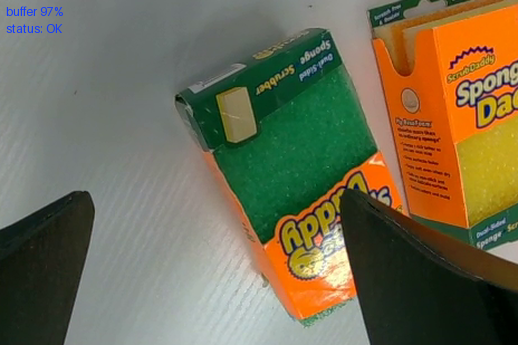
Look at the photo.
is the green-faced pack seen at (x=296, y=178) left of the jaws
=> No
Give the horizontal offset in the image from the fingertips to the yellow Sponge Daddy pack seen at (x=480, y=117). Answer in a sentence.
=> I need to move sideways to line up with the yellow Sponge Daddy pack seen at (x=480, y=117), and the move is 13cm right.
